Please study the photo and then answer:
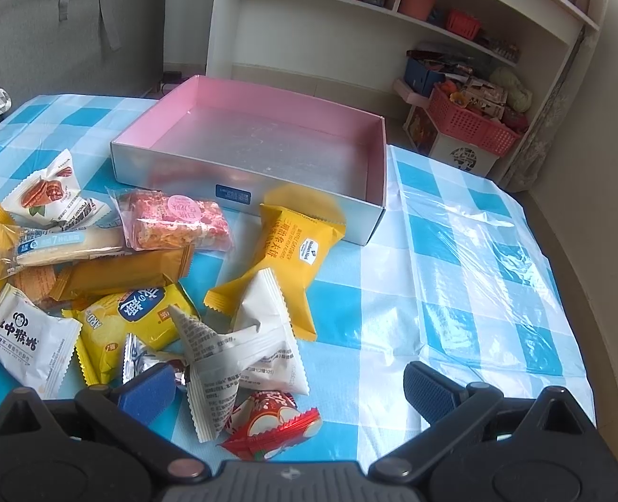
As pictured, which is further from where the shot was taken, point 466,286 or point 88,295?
point 466,286

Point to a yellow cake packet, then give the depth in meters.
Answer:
(292, 255), 0.232 meters

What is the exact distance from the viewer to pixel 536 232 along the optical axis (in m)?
0.983

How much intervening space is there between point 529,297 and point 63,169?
0.464 metres

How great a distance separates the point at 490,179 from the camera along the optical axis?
1.103 m

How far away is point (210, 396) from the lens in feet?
0.559

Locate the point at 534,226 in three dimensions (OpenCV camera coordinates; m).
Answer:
(0.747, -0.096, 0.999)

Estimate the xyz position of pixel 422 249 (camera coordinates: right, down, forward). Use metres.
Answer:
(0.110, -0.003, 0.330)

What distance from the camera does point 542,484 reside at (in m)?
0.041

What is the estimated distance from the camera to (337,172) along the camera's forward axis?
384 millimetres

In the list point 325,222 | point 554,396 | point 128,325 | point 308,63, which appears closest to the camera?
point 554,396

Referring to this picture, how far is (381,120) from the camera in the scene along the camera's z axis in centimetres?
41.3

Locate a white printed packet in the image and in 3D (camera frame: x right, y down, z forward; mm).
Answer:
(245,355), at (-30, 50, 163)

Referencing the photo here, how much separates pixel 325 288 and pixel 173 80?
119.6 centimetres

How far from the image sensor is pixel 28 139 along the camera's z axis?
0.327m

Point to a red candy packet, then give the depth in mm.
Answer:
(273, 426), 149 mm

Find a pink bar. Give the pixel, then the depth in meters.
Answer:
(176, 222), 0.230 meters

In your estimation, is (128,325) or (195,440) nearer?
(195,440)

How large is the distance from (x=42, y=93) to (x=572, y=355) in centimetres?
90.7

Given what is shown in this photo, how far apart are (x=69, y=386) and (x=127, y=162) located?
0.660 feet

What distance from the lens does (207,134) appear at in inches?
15.21
